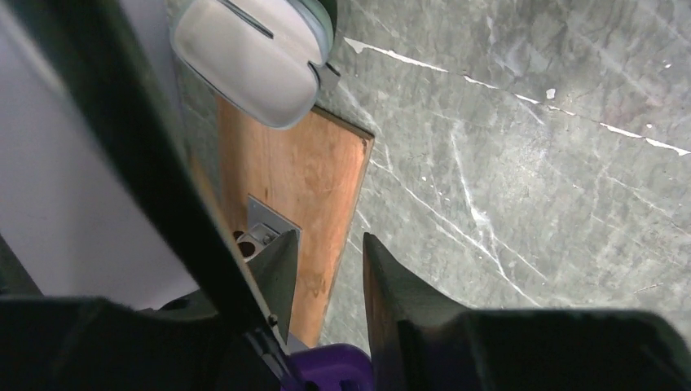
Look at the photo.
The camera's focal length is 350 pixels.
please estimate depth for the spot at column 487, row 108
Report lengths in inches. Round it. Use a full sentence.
The distance between the lens and the spot at column 487, row 108 is 11 inches.
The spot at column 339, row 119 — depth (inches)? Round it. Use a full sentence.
The camera's distance to the spot at column 339, row 119 comes out to 14 inches.
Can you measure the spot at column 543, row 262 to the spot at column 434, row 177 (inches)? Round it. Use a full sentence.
distance from the spot at column 543, row 262 to the spot at column 434, row 177 is roughly 5 inches
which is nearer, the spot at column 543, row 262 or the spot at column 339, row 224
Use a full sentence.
The spot at column 543, row 262 and the spot at column 339, row 224 differ in depth, and the closer of them is the spot at column 543, row 262.
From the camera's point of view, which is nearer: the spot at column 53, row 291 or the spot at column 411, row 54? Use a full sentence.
Of the spot at column 53, row 291 and the spot at column 411, row 54, the one in front from the camera's view is the spot at column 411, row 54.
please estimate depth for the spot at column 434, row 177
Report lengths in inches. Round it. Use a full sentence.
From the lens, the spot at column 434, row 177 is about 13 inches away.
